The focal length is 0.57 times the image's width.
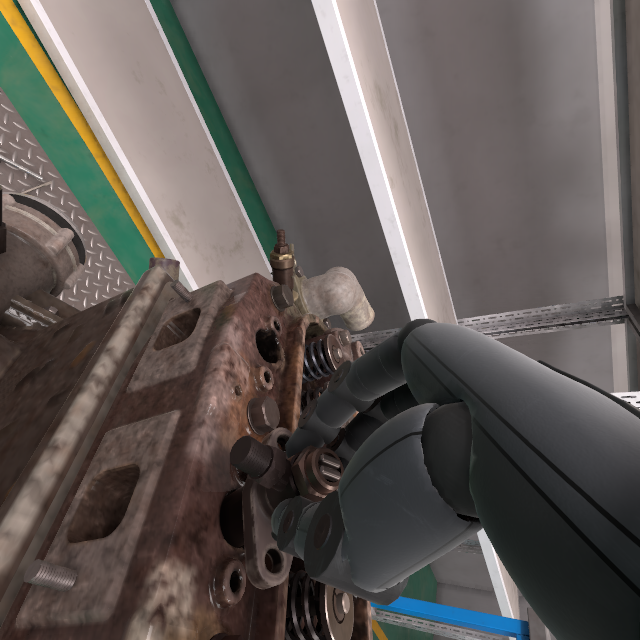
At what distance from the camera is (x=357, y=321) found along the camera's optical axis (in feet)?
1.628

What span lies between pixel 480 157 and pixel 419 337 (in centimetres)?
126.0

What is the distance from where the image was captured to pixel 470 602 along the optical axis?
2.570m

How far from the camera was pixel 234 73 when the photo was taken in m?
1.265

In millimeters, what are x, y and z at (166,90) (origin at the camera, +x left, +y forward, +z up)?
(439, 1074, 656)

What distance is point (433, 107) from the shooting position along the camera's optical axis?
113.8cm

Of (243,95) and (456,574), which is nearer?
(243,95)

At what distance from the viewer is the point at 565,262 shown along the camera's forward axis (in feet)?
4.138

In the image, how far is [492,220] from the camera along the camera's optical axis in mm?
1261

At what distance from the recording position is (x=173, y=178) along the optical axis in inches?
41.19

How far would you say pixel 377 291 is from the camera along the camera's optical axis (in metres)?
1.555

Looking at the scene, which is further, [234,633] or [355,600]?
[355,600]

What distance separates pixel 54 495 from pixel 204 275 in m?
0.938

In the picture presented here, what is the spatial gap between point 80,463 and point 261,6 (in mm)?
1379

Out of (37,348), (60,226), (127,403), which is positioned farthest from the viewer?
(60,226)

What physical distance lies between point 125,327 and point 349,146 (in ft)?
3.878

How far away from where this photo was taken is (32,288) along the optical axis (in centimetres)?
41.6

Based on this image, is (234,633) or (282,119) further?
(282,119)

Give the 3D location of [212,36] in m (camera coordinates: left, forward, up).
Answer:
(0.350, 1.224, 0.923)

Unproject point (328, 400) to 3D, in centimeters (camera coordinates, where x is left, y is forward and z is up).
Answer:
(-0.4, 17.0, -3.6)

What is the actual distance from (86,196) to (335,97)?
805 millimetres

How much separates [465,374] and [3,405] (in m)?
0.367

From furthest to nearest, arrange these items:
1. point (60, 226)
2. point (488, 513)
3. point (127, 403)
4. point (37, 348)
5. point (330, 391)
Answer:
1. point (60, 226)
2. point (37, 348)
3. point (127, 403)
4. point (330, 391)
5. point (488, 513)
